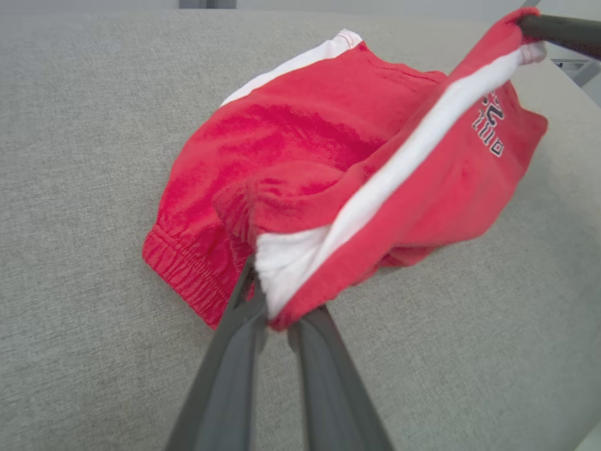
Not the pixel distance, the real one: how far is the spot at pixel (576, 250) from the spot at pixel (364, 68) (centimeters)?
The distance is about 26.0 centimeters.

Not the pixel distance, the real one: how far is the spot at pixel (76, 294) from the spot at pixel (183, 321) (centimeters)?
The distance is about 5.5 centimeters.

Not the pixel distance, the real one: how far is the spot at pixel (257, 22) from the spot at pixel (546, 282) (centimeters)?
The distance is about 36.7 centimeters.

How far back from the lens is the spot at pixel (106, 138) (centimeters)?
19.1 centimeters.

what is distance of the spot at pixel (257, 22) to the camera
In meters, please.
Close to 0.326 meters.

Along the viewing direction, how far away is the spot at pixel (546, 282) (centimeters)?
Roughly 25.1 centimeters from the viewpoint.

